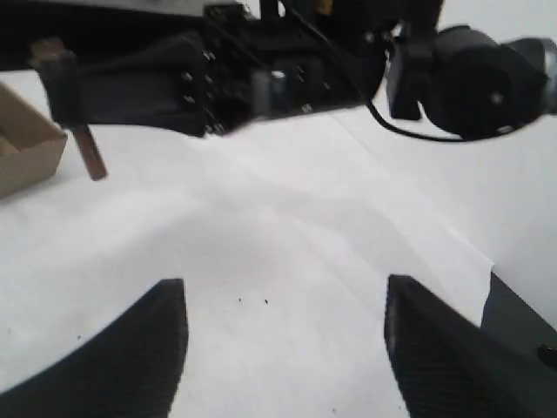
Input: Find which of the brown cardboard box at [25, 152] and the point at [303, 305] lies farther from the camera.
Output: point at [303, 305]
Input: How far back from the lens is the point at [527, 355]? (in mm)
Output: 616
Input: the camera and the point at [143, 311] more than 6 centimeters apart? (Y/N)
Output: Y
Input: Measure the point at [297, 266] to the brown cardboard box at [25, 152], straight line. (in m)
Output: 0.287
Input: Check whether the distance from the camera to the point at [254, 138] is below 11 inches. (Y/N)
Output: N
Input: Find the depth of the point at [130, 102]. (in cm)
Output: 22.8
